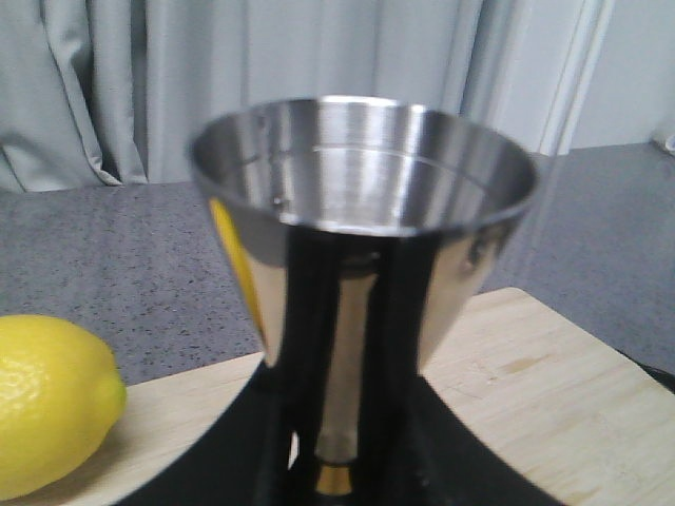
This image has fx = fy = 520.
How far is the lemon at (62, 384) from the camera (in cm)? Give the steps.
True size ≈ 5.6 cm
Opposite edges: (62, 319), (62, 475)
Size in the image = 475 - 319 = 156 px
Distance = focal length · true size / size in the image = 520 · 5.6 / 156 = 18.7 cm
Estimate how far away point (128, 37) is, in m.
0.475
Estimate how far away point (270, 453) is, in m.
0.067
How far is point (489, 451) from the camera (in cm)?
6.8
